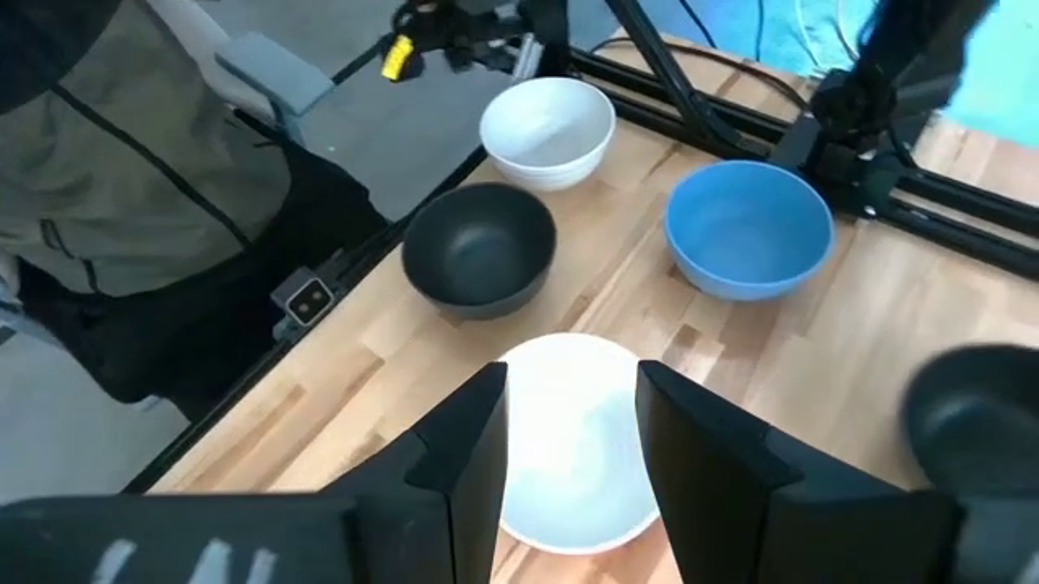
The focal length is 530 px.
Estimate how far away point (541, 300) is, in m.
0.557
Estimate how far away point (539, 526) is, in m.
0.383
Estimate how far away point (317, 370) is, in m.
0.539
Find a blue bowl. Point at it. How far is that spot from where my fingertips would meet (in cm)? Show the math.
Where the fingertips would meet: at (581, 383), depth: about 10.9 cm
Blue bowl: at (749, 219), depth: about 55.4 cm
Ahead = object depth - fingertip depth = 55.4 - 10.9 = 44.5 cm
Right of the fingertips: about 21.9 cm
Down from the fingertips: about -9.5 cm
Straight-line distance = sqrt(ahead^2 + right^2 + down^2) = sqrt(44.5^2 + 21.9^2 + (-9.5)^2) = 50.5 cm
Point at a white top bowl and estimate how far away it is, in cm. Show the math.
Pixel: (549, 119)
Opposite edges: (481, 133), (612, 133)
Size in the image = 612 - 481 = 131 px
Actual size: about 14.9 cm
Depth = focal length * actual size / size in the image = 530 * 14.9 / 131 = 60.3 cm
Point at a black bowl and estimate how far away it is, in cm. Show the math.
Pixel: (481, 234)
Opposite edges: (410, 224), (546, 273)
Size in the image = sqrt((546 - 410)^2 + (273 - 224)^2) = 145 px
Actual size: about 14.7 cm
Depth = focal length * actual size / size in the image = 530 * 14.7 / 145 = 53.7 cm
